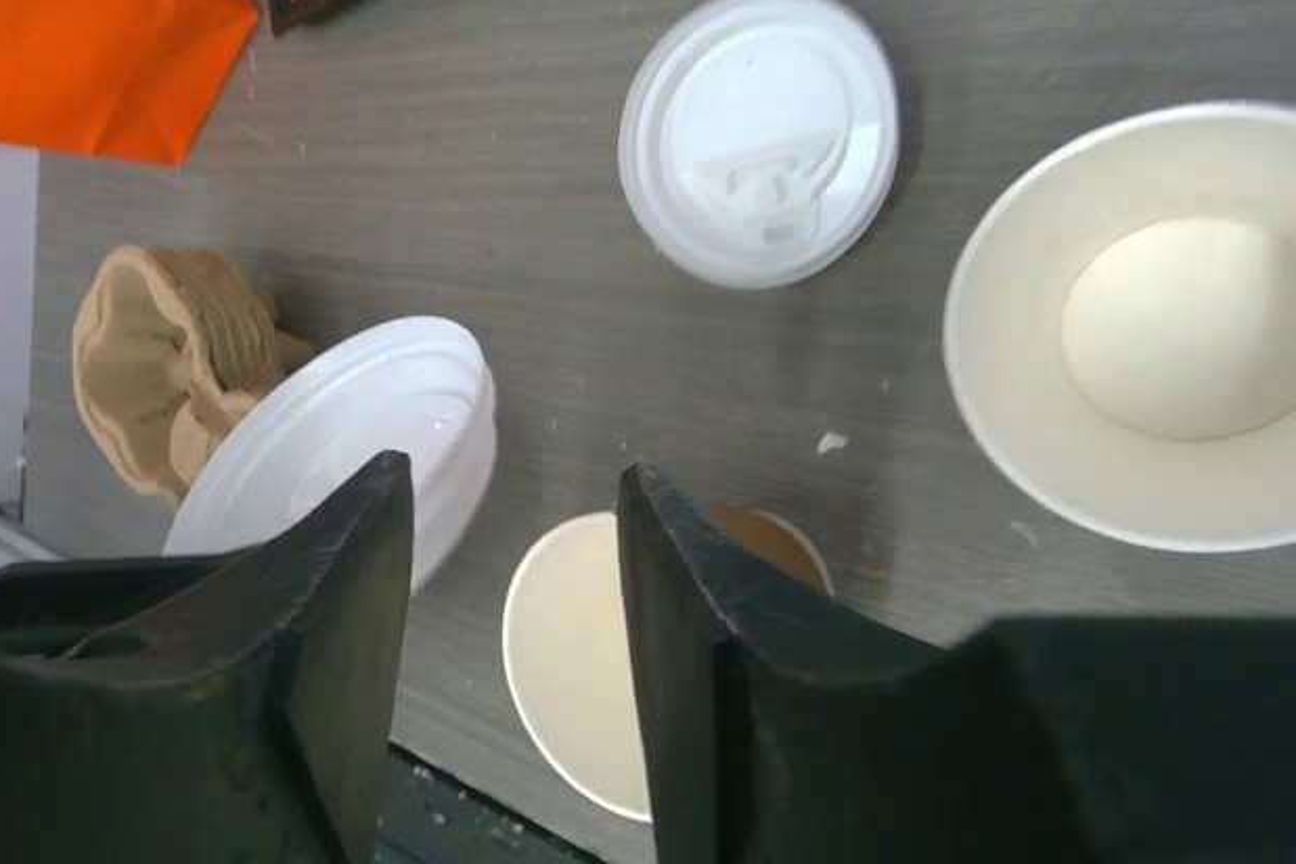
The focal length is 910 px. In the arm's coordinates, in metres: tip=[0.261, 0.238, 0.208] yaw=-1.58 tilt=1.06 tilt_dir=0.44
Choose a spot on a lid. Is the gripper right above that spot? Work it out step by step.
Lid: at (761, 116)
Going straight down, the gripper lands at: (874, 439)
Gap right in the image ≈ -0.026 m
Gap up in the image ≈ 0.107 m
Image right, in the arm's axes = (cos(yaw), sin(yaw)) = (cos(-1.58), sin(-1.58)) = (-0.009, -1.000)
Image up, in the arm's axes = (-sin(yaw), cos(yaw)) = (1.000, -0.009)
Move = gap right × image right + gap up × image up = -0.026 × (-0.009, -1.000) + 0.107 × (1.000, -0.009) = (0.107, 0.025) m
Target = tip + move = (0.261, 0.238) + (0.107, 0.025) = (0.368, 0.263) m
Distance to move = √(0.107² + 0.025²) = 0.110 m
Lined up (within 0.02 m)? 0.110 ≥ 0.02, so no
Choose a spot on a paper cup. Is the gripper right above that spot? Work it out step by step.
Paper cup: at (1186, 319)
Going straight down, the gripper lands at: (874, 439)
Gap right in the image ≈ 0.086 m
Gap up in the image ≈ 0.035 m
Image right, in the arm's axes = (cos(yaw), sin(yaw)) = (cos(-1.58), sin(-1.58)) = (-0.009, -1.000)
Image up, in the arm's axes = (-sin(yaw), cos(yaw)) = (1.000, -0.009)
Move = gap right × image right + gap up × image up = 0.086 × (-0.009, -1.000) + 0.035 × (1.000, -0.009) = (0.034, -0.086) m
Target = tip + move = (0.261, 0.238) + (0.034, -0.086) = (0.295, 0.152) m
Distance to move = √(0.034² + (-0.086)²) = 0.092 m
Lined up (within 0.02 m)? 0.092 ≥ 0.02, so no
